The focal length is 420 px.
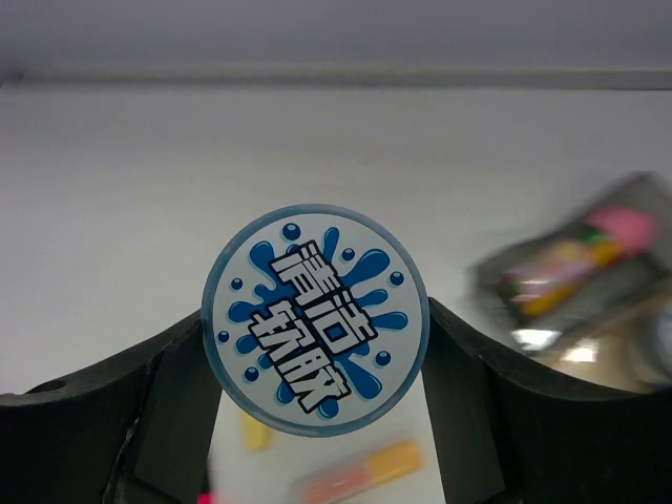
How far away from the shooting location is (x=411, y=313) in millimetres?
107

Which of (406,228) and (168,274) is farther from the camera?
(168,274)

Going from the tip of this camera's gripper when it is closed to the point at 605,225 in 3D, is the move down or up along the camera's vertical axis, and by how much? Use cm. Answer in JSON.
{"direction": "up", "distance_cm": 4.3}

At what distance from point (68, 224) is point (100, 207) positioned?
0.045 metres

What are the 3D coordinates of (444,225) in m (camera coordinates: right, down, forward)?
(0.104, -0.029, 0.403)

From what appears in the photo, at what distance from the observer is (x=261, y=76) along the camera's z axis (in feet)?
1.731

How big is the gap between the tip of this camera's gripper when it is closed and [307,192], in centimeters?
31.4

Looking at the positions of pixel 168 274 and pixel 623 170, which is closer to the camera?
pixel 623 170

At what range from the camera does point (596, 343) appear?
30.5 cm

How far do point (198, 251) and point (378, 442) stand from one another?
42.2cm

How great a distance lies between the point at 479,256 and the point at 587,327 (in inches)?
4.56

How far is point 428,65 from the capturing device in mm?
469

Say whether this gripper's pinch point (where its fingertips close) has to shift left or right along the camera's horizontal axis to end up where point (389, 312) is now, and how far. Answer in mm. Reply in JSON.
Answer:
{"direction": "right", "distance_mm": 18}

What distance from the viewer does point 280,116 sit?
0.496 metres

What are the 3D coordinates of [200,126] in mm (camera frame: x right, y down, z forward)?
(-173, -161, 518)

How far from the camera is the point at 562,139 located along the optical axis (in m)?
0.411

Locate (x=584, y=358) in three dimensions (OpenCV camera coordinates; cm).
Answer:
(18.3, 7.7, 30.6)

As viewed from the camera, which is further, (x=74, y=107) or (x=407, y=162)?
(x=74, y=107)

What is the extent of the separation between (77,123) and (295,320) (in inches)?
24.27

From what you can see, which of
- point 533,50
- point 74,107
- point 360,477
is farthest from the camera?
point 74,107

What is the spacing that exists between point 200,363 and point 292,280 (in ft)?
0.100

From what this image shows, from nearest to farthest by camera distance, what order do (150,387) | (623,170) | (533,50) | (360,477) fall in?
(150,387) < (360,477) < (623,170) < (533,50)

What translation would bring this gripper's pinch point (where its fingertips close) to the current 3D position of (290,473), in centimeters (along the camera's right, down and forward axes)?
(-3.5, 16.6, 20.1)

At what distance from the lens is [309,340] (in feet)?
0.351

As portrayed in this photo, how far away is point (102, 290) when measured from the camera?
0.459 metres

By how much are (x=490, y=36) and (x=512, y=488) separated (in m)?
0.480

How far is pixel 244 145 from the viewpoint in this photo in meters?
0.492
